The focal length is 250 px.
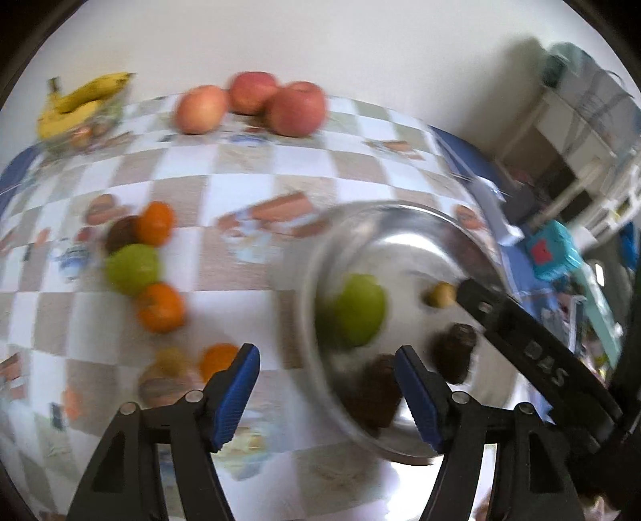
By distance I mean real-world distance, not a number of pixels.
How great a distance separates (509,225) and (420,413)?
13.50 inches

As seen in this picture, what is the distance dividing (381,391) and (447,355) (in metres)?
0.072

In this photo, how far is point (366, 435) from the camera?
131 mm

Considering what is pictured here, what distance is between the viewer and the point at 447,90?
337 millimetres

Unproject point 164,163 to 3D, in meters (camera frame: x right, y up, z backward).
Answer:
(-0.178, 0.131, -0.209)

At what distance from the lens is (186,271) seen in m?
0.177

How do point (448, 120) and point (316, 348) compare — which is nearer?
point (316, 348)

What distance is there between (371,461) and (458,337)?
0.400 feet

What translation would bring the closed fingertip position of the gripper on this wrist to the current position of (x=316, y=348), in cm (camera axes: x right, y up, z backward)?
(-0.5, -0.8, -2.5)

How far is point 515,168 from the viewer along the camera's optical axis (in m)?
0.436

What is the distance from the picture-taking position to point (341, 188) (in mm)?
242

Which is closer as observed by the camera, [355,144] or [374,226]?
[374,226]

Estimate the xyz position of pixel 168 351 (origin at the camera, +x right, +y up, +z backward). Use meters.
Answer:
(-0.103, -0.046, -0.136)

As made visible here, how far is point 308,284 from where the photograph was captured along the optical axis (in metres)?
0.164

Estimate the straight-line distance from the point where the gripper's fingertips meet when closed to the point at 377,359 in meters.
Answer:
0.071

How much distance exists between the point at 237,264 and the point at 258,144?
6.32 inches

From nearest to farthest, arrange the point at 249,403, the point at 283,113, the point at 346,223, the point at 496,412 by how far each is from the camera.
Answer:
the point at 496,412 < the point at 249,403 < the point at 346,223 < the point at 283,113

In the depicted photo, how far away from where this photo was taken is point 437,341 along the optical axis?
8.16 inches

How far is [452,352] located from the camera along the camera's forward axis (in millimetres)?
181

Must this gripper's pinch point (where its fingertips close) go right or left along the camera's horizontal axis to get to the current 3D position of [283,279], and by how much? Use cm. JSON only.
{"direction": "left", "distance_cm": 3.2}

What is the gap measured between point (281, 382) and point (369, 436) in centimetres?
7.2

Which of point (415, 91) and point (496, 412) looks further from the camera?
point (415, 91)

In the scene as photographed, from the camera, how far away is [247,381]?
0.095 meters

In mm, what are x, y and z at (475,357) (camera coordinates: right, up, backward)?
(154, -77, -210)

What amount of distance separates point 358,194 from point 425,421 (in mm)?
222

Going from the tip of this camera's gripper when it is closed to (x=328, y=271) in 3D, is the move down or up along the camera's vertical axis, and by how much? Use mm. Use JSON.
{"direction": "up", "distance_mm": 43}

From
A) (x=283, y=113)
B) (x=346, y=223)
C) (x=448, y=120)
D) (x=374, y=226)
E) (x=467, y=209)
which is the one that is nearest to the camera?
(x=346, y=223)
